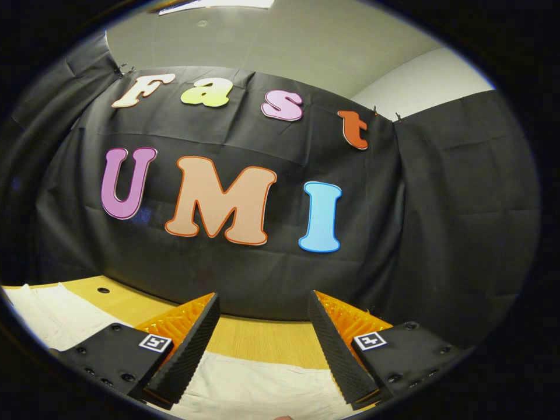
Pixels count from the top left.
The surface at (193, 313) to the surface at (263, 216), how far? Answer in a sentence.
The Euclidean distance from the surface at (193, 313) to the surface at (263, 216) measures 567 mm.
From this vantage point, how far off is the surface at (278, 245)? Answer in a sentence.
The camera sees the surface at (278, 245) at a depth of 670 mm.
Can you measure the surface at (188, 233) to the surface at (289, 200)? Answer in a sentence.
The actual distance between the surface at (188, 233) and the surface at (289, 200) is close to 392 mm.
Could you estimate how far the surface at (394, 230) is from the camera? Tell me briefly.
The surface at (394, 230) sits 800 mm from the camera.
what is the distance from camera to the surface at (188, 233) minus the distance to the surface at (193, 313)
Answer in a sentence.
In this image, the surface at (188, 233) is behind the surface at (193, 313) by roughly 487 mm.
How much is the distance from the surface at (278, 245) to the surface at (394, 230)? Answer in a sentence.
The distance of the surface at (278, 245) from the surface at (394, 230) is about 591 mm.
How far from the camera would you say the surface at (289, 200) is? Answer in a sentence.
The photo places the surface at (289, 200) at a depth of 706 mm.
Determine whether the surface at (263, 216) is located at a distance greater than 500 mm from the camera.
yes
